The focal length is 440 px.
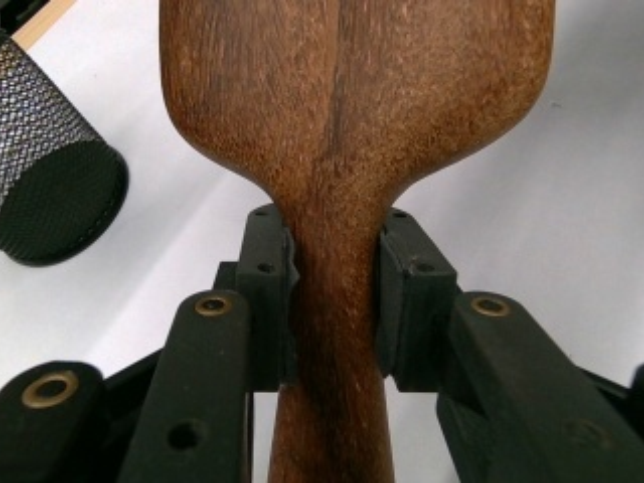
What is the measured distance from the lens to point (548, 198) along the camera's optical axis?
0.597 feet

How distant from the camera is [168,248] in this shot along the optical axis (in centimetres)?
21.2

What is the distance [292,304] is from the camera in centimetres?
9.6

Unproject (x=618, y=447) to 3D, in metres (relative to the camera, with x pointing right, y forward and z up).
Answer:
(0.032, 0.049, -0.023)

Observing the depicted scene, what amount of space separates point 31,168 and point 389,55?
17.2 cm

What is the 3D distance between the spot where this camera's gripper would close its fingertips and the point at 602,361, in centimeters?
10.5

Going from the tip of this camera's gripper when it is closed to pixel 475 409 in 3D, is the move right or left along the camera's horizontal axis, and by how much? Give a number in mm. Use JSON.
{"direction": "right", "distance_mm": 20}

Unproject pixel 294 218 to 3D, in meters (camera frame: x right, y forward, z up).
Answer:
(-0.006, 0.099, 0.005)

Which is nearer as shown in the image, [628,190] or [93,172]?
[628,190]

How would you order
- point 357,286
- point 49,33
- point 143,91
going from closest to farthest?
point 357,286 → point 143,91 → point 49,33

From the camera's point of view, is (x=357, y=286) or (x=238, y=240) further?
(x=238, y=240)

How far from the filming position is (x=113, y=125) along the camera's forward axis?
0.268m

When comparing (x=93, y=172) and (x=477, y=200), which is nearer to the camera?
(x=477, y=200)

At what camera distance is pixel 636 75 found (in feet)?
0.658

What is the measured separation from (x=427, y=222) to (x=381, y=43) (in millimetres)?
107

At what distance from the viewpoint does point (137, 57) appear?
298 mm

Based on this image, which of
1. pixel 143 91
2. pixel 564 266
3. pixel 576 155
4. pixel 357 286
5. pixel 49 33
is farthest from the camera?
pixel 49 33

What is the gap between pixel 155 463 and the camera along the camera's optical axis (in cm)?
4.5

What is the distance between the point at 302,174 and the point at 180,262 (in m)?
0.129

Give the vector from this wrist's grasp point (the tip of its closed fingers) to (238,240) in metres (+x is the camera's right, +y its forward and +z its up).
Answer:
(-0.043, 0.093, 0.003)

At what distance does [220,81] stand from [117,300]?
0.146 meters

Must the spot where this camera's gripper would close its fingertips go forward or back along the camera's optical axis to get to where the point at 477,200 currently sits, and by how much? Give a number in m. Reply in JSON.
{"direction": "forward", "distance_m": 0.077}

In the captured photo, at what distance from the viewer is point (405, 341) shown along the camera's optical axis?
0.274 ft

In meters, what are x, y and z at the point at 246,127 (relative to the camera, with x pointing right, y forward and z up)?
(-0.017, 0.098, 0.026)

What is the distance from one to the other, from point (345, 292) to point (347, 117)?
0.038 m

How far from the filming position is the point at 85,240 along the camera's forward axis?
8.74 inches

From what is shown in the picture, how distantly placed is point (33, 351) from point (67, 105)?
12.0cm
